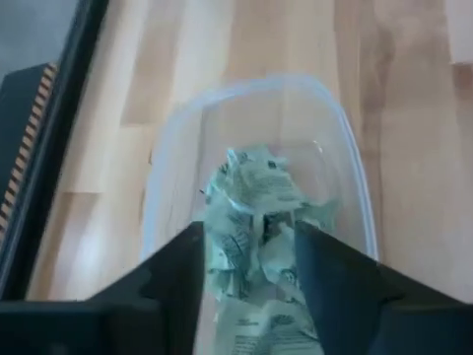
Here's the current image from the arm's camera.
* **the topmost packet at pixel (242, 246) position wrt fingertips:** Left: 0.0 centimetres; down: 2.4 centimetres; forward: 3.3 centimetres.
